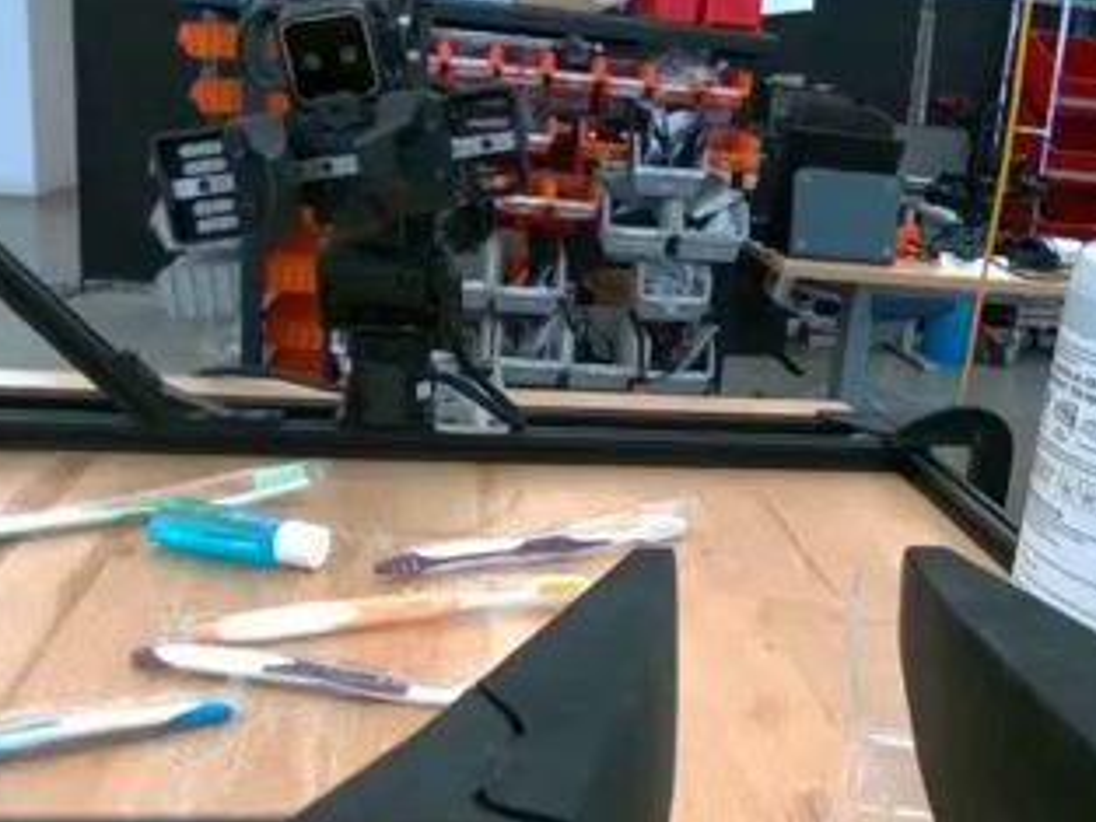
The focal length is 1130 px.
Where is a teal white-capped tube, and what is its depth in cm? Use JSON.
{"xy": [257, 536], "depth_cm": 57.5}
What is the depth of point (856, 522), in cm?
71.4
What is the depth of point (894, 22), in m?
4.522
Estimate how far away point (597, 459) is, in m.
0.776
